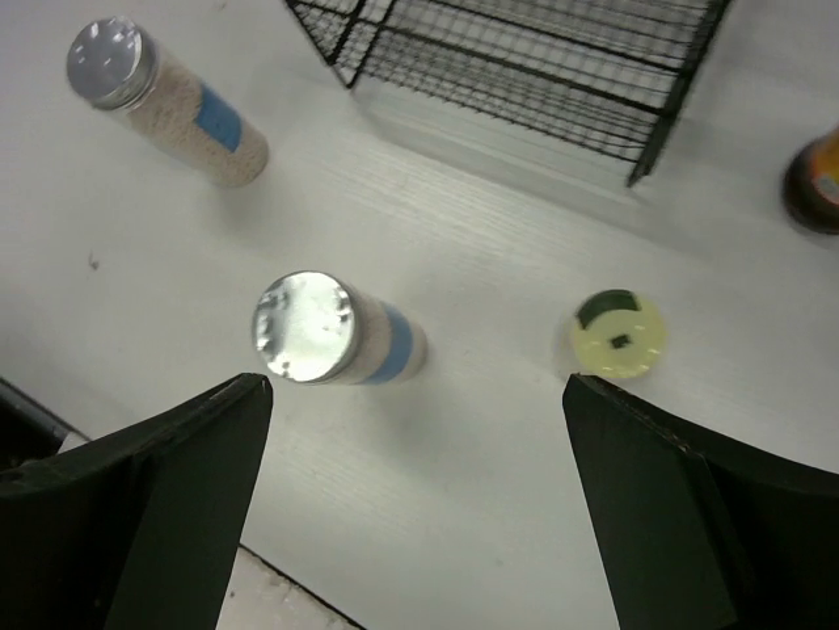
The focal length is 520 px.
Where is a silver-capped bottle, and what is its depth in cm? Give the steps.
Location: (319, 328)
Opposite edges: (339, 280), (339, 382)
Span in pixels = 382 - 280 = 102 px
Physical span: about 5.3 cm
Distance = focal length * physical span / span in pixels = 520 * 5.3 / 102 = 27.0 cm
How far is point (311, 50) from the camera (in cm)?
45.5
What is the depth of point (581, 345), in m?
0.267
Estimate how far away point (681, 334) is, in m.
0.352
